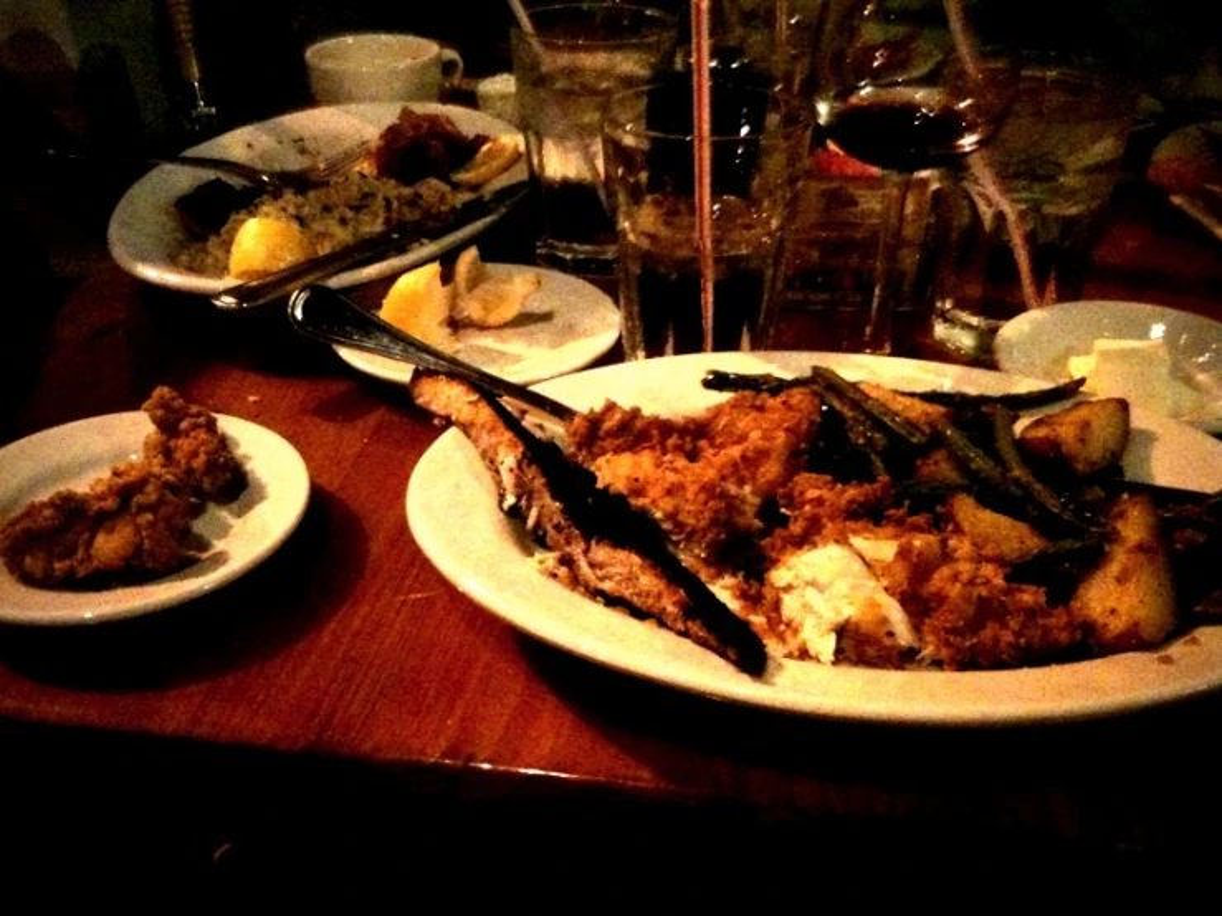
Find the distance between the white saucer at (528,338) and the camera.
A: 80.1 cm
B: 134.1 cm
A

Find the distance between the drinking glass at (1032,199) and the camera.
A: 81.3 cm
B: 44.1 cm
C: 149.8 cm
A

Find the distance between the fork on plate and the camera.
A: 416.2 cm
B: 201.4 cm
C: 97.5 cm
C

